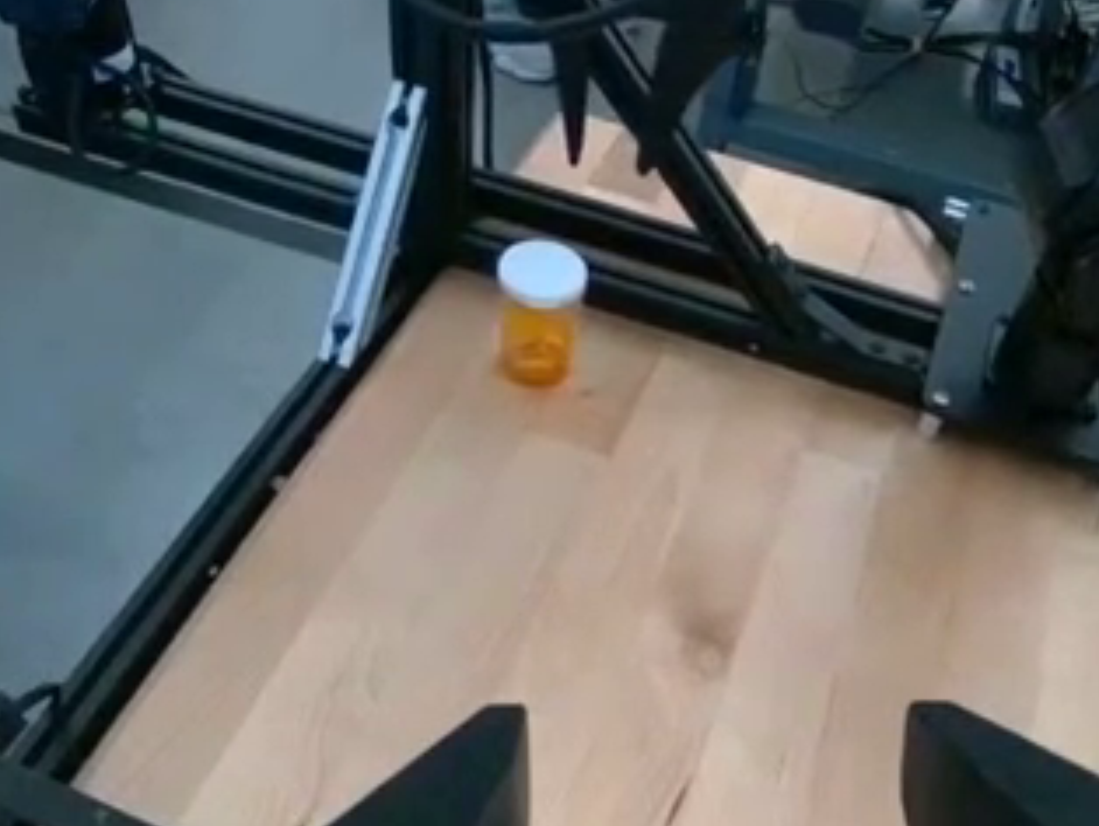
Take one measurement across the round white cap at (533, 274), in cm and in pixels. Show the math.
True size ≈ 4.5 cm
Endpoints: (498, 274), (586, 274)
Apparent size = 586 - 498 = 88 px
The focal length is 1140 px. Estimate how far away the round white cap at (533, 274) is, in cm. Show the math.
Depth = focal length * true size / apparent size = 1140 * 4.5 / 88 = 58.3 cm
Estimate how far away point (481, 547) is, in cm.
55.9
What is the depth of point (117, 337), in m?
1.766
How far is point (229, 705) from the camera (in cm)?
49.1
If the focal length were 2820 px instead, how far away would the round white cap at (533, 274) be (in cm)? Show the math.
Depth = focal length * true size / apparent size = 2820 * 4.5 / 88 = 144.2 cm
